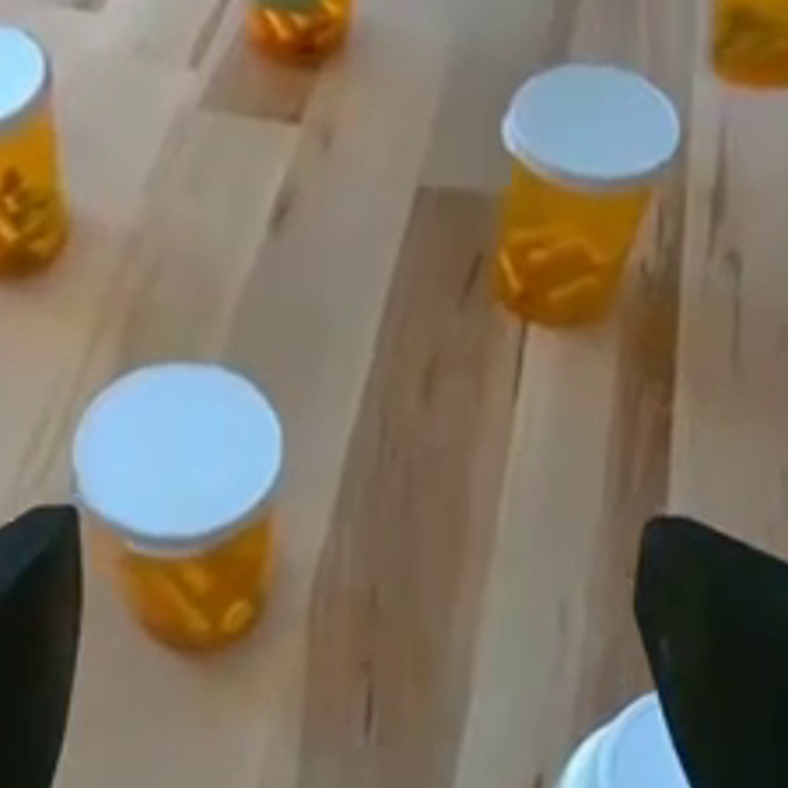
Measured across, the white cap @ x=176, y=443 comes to 44mm.
